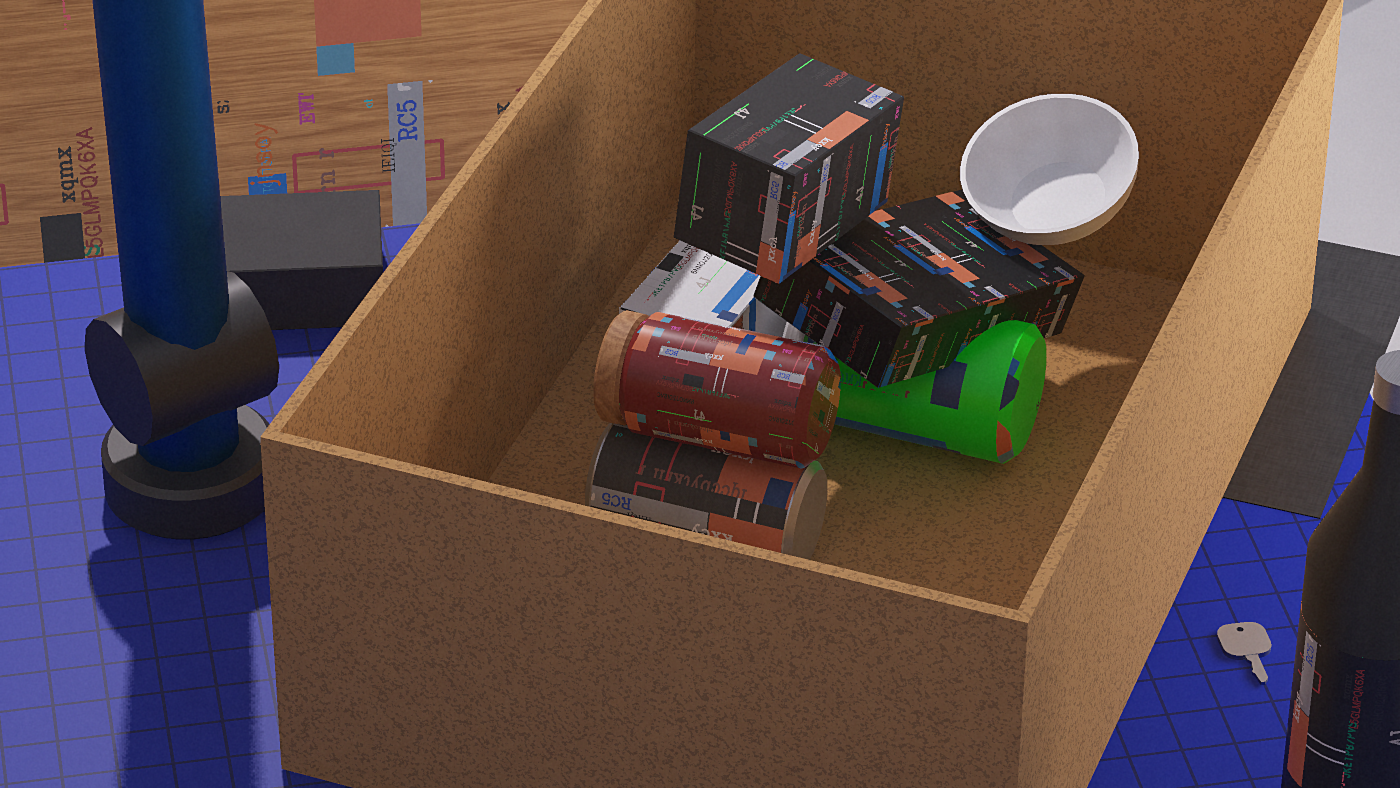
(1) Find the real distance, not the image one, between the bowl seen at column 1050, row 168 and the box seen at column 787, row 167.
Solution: Best guess: 0.8 ft.
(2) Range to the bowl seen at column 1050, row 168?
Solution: 8.8 ft or so.
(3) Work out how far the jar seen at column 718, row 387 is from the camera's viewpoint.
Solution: The jar seen at column 718, row 387 sits about 8.2 ft away.
